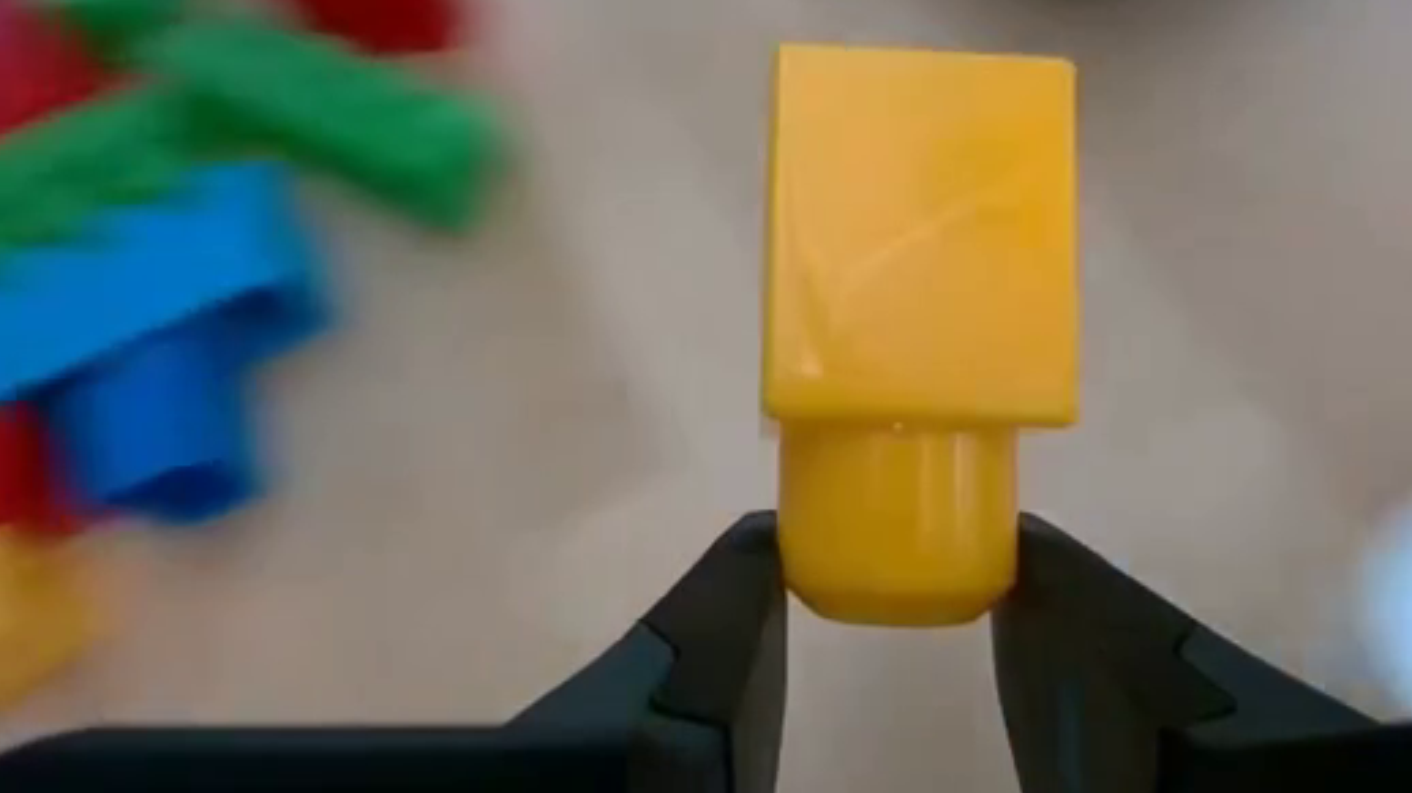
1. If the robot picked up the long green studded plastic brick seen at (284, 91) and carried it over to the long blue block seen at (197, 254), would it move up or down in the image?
down
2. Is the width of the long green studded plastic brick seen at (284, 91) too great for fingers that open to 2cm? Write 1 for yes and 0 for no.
1
